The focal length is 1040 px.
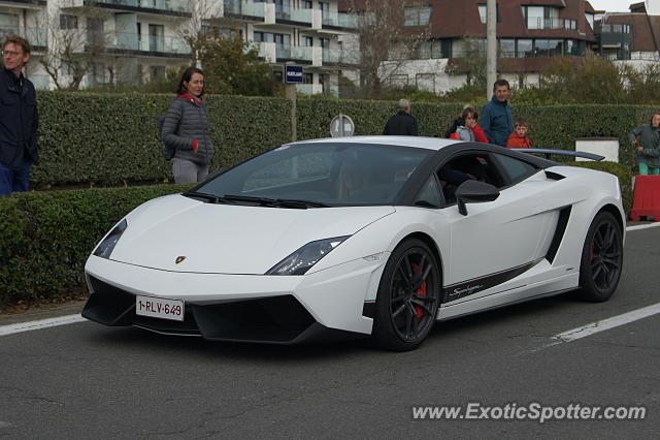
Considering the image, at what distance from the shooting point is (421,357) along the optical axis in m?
6.05

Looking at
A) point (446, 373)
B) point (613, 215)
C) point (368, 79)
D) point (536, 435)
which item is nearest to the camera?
point (536, 435)

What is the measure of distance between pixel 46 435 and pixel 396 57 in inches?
2194

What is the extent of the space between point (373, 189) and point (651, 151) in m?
12.4

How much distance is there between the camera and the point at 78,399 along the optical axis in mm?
5086

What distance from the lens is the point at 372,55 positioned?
53.3m

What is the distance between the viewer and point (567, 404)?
5.07 m

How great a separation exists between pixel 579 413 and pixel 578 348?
1.45m

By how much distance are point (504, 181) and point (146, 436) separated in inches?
148

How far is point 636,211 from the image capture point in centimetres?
1500

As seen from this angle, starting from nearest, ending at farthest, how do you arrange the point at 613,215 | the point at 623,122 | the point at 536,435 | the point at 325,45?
the point at 536,435
the point at 613,215
the point at 623,122
the point at 325,45

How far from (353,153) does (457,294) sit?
3.88ft

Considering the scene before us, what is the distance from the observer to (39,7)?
4762 centimetres

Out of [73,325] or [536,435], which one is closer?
[536,435]

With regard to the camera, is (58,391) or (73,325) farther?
(73,325)

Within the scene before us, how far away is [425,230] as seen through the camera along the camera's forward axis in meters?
6.28

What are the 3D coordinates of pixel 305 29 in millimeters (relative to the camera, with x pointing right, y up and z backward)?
(-1629, 12788, -70125)

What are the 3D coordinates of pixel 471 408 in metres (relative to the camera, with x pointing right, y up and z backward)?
(0.68, -0.90, -4.98)

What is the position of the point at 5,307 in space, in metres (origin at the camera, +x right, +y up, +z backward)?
(-2.36, -0.63, -7.58)

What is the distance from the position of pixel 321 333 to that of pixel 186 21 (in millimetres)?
51663

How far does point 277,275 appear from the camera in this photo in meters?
5.63

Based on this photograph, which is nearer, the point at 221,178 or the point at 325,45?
the point at 221,178

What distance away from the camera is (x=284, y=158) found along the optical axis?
288 inches
